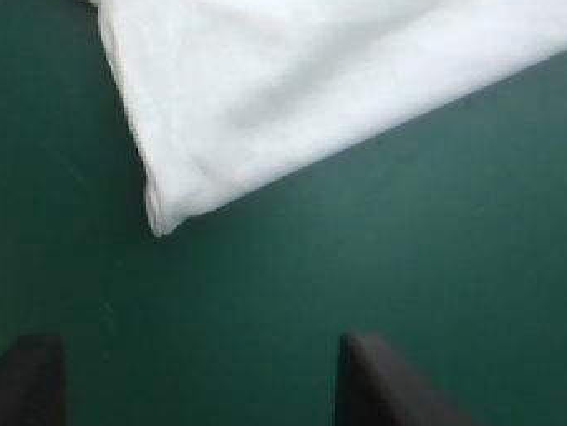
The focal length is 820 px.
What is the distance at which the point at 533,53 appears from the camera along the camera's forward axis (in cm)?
23.9

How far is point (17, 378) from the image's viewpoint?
98 mm

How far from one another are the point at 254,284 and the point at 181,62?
0.230 ft

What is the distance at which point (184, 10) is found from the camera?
22.5 centimetres

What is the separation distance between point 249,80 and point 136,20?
0.118 feet

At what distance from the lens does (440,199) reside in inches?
9.95

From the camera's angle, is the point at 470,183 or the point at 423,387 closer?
the point at 423,387

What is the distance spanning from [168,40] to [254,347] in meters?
0.095

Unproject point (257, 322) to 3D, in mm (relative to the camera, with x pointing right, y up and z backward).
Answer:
(-8, -33, -249)

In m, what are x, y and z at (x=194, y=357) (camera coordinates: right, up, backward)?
(-0.027, -0.044, -0.248)

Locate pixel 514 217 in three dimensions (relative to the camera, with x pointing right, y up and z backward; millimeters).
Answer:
(69, -1, -257)

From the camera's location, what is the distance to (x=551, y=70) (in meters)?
0.253

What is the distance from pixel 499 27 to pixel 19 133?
0.460ft

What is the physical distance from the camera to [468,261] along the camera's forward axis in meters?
0.256

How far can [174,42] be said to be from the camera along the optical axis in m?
0.225

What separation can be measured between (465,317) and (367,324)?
0.030 metres

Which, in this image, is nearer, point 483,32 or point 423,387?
point 423,387

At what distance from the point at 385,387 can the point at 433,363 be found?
0.163m

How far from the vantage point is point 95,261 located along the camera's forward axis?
0.240m

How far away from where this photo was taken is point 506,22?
23.6 cm

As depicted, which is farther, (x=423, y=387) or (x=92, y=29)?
(x=92, y=29)
